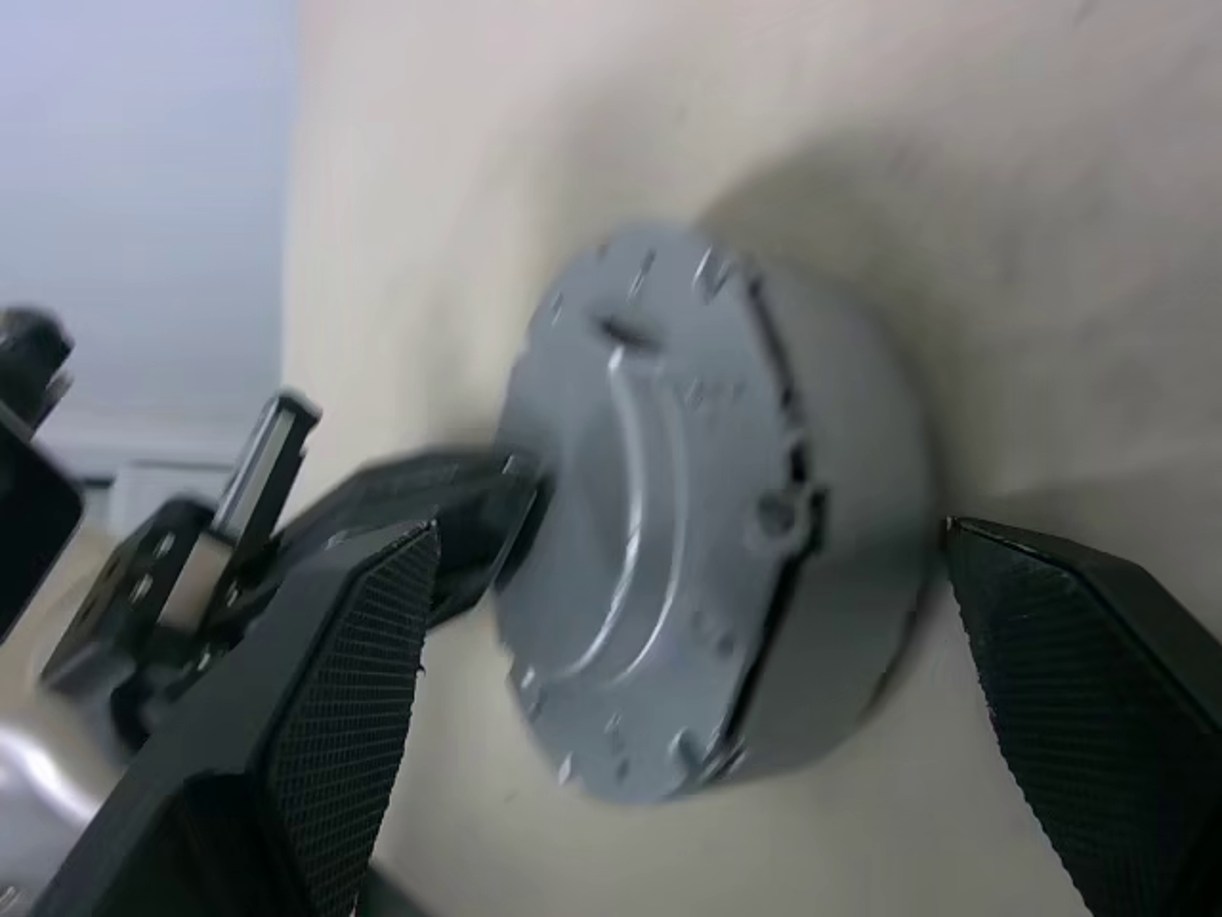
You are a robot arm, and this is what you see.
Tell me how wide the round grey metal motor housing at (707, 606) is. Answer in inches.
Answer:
Measured across, the round grey metal motor housing at (707, 606) comes to 2.4in.
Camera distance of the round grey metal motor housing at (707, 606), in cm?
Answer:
The z-distance from the camera to the round grey metal motor housing at (707, 606) is 9.1cm.
